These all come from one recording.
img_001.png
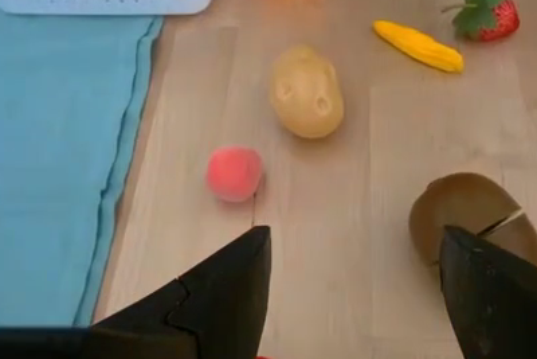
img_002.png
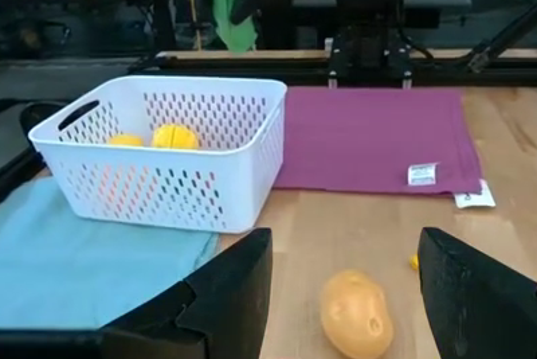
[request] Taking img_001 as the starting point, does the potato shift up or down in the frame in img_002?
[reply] down
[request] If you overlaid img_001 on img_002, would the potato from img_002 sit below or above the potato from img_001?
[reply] below
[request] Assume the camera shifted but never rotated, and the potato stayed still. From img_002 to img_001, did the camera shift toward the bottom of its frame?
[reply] yes
